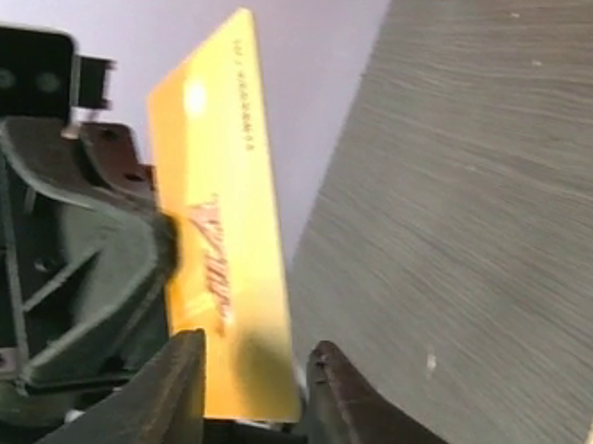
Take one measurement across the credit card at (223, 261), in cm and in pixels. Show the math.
Actual span ≈ 8.6 cm
Opposite edges: (199, 42), (241, 420)
Span in the image = sqrt((241 - 199)^2 + (420 - 42)^2) = 380 px
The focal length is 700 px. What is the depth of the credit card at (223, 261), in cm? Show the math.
Distance = focal length * actual span / span in the image = 700 * 8.6 / 380 = 15.8 cm
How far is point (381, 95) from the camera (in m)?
0.614
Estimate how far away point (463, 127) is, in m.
0.466
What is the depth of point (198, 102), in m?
0.163
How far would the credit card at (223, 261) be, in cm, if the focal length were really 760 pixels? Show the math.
Distance = focal length * actual span / span in the image = 760 * 8.6 / 380 = 17.2 cm
